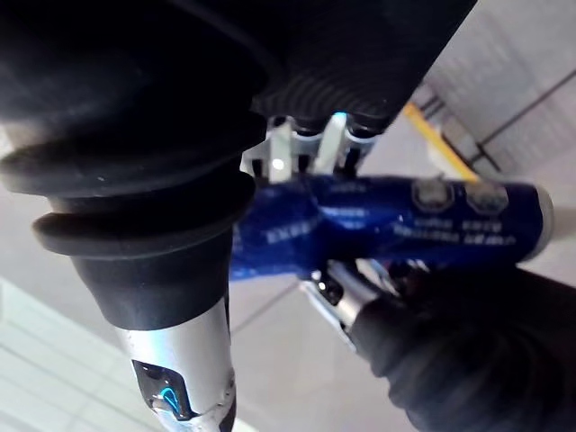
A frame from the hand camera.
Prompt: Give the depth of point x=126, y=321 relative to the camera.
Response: 77 millimetres

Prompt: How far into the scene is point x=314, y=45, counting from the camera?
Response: 51 millimetres

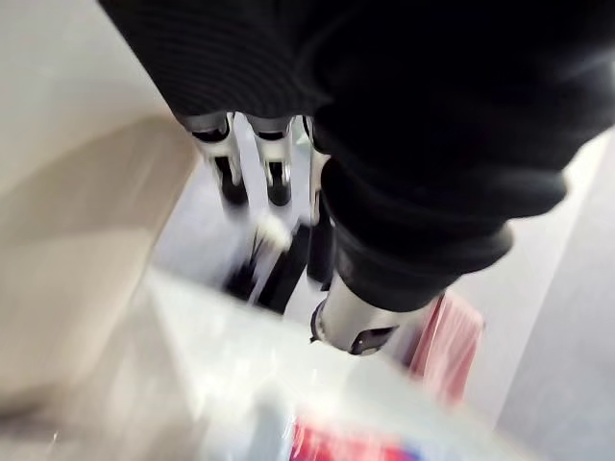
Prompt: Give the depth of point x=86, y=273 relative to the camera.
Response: 109 millimetres

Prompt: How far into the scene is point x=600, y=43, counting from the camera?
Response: 34 millimetres

